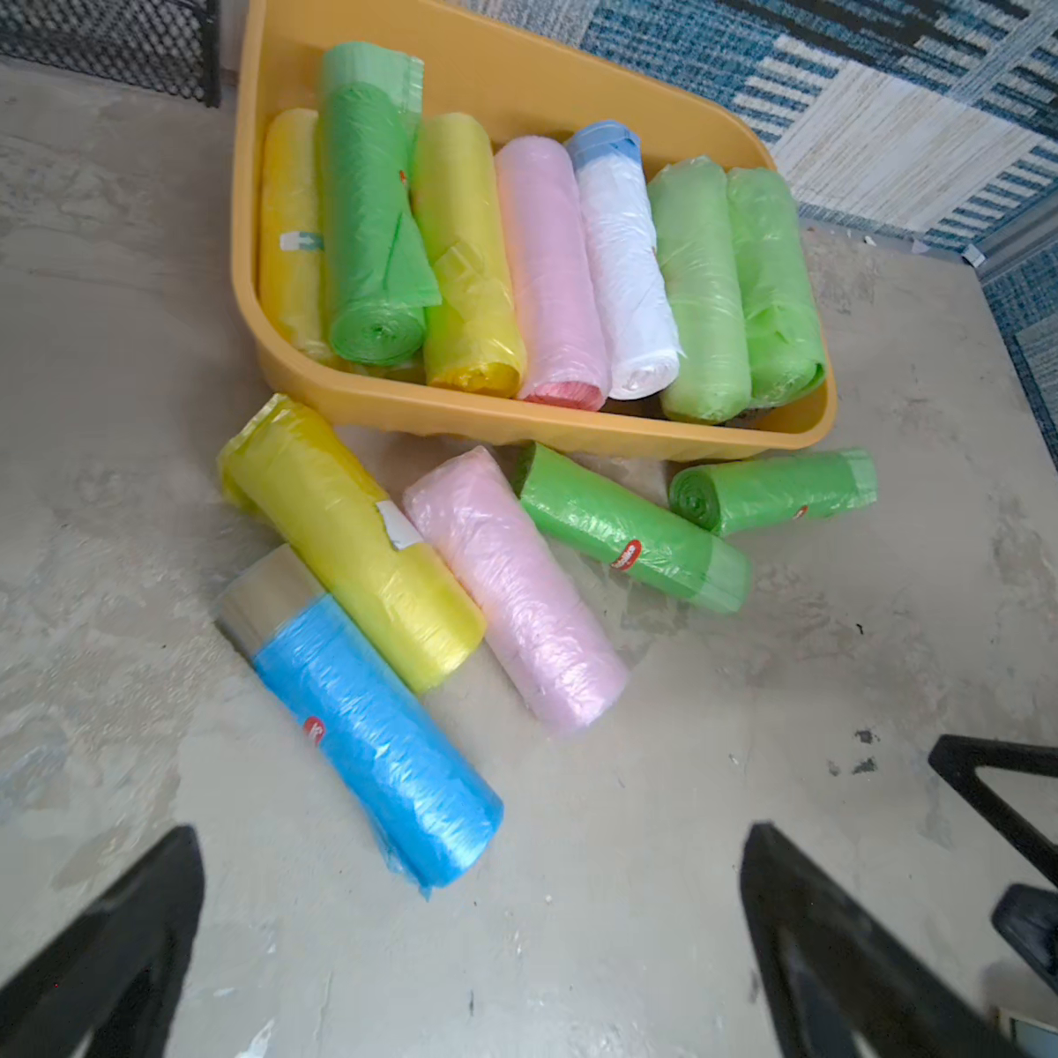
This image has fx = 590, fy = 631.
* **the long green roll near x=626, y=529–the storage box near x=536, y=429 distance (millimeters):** 73
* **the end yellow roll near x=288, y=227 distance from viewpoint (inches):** 11.2
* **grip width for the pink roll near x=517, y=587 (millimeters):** 42
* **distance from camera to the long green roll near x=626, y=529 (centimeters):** 31.4
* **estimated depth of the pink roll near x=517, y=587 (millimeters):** 276
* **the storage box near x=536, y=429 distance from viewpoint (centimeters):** 28.9
